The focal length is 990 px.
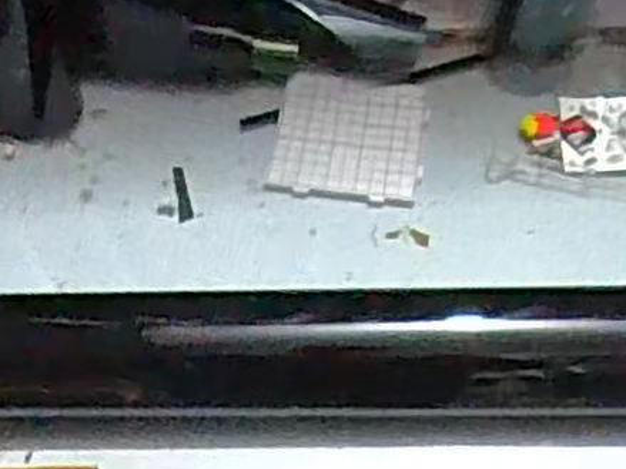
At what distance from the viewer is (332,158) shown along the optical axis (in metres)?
0.972

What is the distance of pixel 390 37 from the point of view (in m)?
1.042

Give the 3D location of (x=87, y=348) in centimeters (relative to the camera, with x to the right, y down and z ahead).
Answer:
(-21.6, 10.9, 94.5)

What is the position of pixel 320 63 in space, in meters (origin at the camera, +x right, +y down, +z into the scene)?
(0.007, -0.178, 1.032)

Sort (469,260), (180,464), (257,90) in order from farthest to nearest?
(257,90) → (469,260) → (180,464)

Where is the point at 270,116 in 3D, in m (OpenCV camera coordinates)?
(-0.043, -0.120, 1.002)

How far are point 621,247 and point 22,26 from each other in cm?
59.9

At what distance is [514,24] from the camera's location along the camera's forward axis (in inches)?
39.66

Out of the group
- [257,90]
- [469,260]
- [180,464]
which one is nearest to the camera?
[180,464]

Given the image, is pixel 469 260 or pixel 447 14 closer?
pixel 469 260

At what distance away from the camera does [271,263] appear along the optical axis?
0.933 meters

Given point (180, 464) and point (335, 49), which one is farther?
point (335, 49)

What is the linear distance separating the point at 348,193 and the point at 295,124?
0.097m

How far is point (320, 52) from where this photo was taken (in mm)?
1029

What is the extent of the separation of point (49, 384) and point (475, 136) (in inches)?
19.08

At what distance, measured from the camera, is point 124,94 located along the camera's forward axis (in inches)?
39.79

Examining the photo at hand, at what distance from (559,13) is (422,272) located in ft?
0.984

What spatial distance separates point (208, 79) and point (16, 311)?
30.5 centimetres

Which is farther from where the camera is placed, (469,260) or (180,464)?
(469,260)

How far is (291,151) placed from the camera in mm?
975

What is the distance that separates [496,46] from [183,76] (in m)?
0.334

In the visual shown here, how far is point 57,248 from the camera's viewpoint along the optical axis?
948mm

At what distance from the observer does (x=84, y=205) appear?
96.1 centimetres
